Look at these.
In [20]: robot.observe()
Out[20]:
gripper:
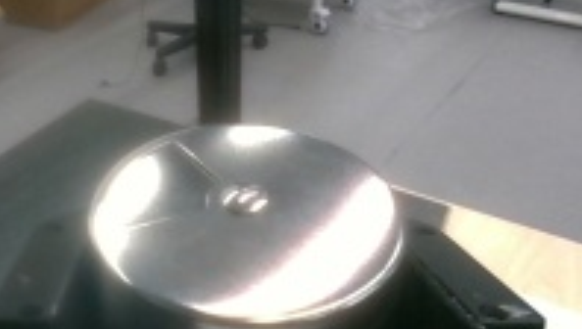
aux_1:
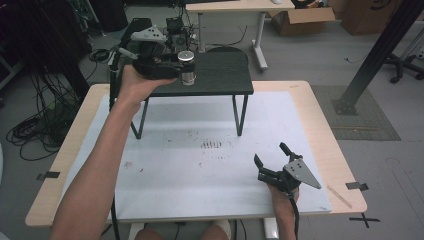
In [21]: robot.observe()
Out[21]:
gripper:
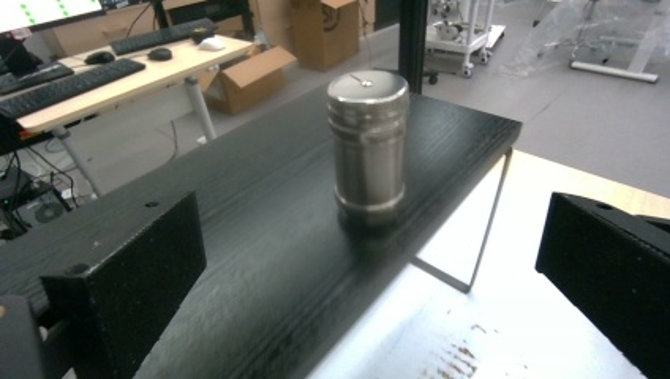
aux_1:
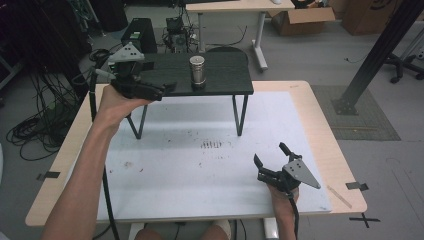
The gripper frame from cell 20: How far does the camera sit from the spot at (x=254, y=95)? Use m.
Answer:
2.25 metres
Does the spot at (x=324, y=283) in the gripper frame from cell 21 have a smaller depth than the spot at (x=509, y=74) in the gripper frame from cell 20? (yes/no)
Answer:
Yes
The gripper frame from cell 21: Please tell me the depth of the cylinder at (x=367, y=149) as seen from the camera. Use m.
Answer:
0.17 metres
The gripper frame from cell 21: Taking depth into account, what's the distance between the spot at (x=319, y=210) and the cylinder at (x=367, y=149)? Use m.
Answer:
0.06 metres
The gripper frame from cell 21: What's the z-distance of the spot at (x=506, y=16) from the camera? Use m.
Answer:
3.57 metres
